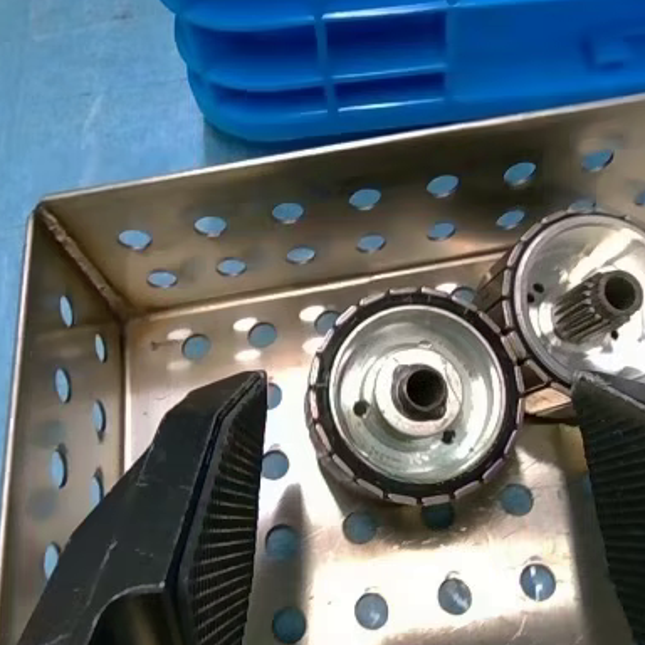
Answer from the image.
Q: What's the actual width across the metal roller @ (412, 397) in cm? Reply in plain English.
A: Measured across, the metal roller @ (412, 397) comes to 3.5 centimetres.
